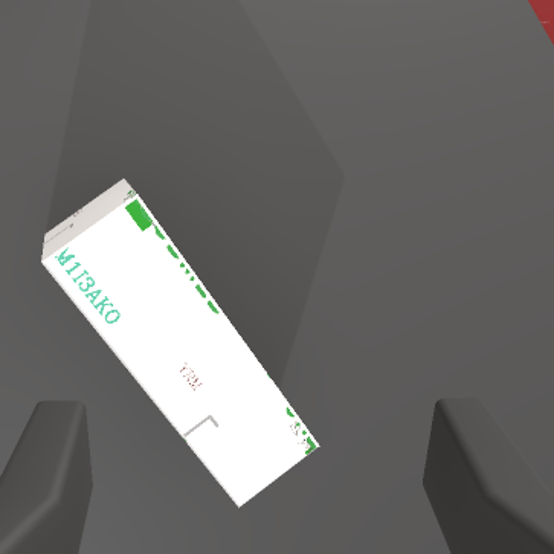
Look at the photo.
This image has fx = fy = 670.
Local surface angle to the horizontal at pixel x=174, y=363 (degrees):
0
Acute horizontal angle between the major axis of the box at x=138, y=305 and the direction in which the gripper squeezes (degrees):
56
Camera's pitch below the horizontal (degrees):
67
